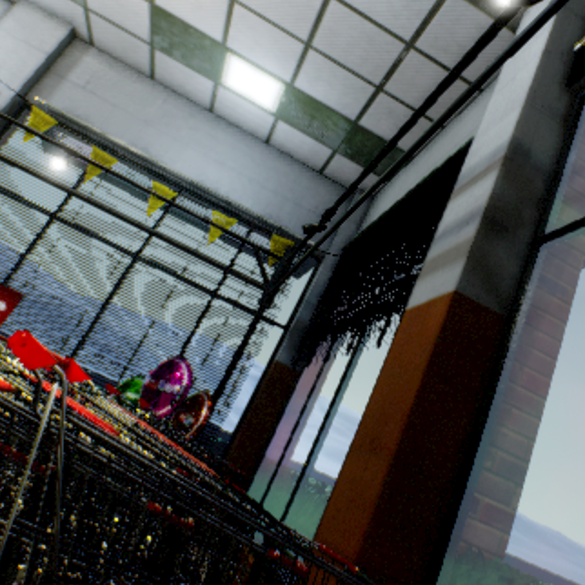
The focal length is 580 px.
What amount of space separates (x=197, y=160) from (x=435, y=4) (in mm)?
4510

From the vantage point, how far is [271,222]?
8301 mm

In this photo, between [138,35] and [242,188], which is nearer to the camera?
[138,35]

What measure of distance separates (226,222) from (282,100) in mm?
1804

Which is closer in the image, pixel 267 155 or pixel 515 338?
pixel 515 338

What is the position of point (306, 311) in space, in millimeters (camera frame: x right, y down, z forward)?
(241, 224, 8091)

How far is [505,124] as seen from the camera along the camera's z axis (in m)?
3.44

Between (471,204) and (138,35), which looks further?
(138,35)

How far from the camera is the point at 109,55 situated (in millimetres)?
8398

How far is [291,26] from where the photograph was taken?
19.5ft

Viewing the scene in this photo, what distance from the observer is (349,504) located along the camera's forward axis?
9.99ft

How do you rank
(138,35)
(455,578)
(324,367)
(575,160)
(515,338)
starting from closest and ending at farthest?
(455,578), (515,338), (575,160), (324,367), (138,35)

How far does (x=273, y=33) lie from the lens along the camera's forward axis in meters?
6.20

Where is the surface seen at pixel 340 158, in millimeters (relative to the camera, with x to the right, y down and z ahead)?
(700, -1893, 8033)

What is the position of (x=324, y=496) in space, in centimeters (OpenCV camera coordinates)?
(30, 158, 485)

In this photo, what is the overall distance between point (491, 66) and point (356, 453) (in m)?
2.14

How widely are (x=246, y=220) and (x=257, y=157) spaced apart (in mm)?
967

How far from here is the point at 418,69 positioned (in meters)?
5.59

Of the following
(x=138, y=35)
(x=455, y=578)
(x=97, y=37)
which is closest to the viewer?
(x=455, y=578)

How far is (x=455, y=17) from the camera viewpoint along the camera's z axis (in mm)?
4736

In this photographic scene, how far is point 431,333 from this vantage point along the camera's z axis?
3028mm

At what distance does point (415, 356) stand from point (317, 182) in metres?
5.97

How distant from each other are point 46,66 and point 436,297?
700 centimetres
